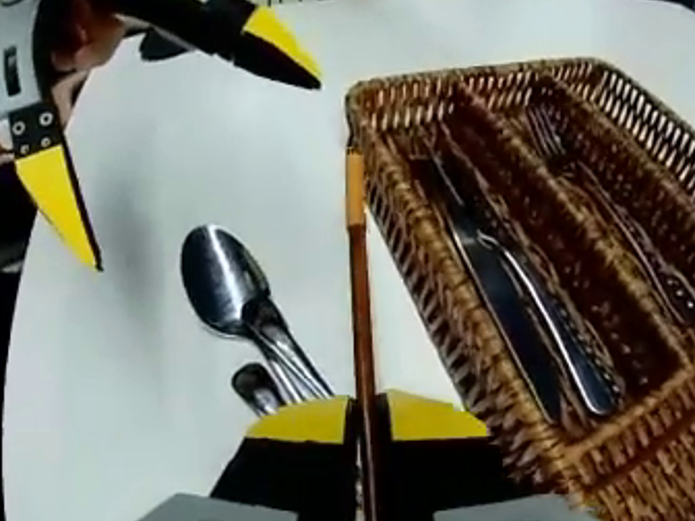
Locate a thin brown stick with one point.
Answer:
(356,338)

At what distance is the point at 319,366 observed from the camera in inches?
8.42

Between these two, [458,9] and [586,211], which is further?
[458,9]

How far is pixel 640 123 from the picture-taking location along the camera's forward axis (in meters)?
0.303

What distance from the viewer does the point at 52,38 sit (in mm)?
160

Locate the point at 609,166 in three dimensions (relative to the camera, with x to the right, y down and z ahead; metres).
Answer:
(0.187, -0.062, 0.268)

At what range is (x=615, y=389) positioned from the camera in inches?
7.39

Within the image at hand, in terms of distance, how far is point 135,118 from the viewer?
0.356 metres

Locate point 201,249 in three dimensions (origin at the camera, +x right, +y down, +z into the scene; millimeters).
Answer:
(-78, -5, 227)

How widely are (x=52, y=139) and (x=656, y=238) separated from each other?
0.337 meters

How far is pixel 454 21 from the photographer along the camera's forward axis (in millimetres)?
475

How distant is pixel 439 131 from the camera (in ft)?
1.046

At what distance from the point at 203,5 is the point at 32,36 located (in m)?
0.082

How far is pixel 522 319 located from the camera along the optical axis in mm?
217

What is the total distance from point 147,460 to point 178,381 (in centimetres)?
4.5

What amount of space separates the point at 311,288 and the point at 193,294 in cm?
6.5

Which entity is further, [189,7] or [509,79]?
[509,79]

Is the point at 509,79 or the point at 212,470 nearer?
the point at 212,470
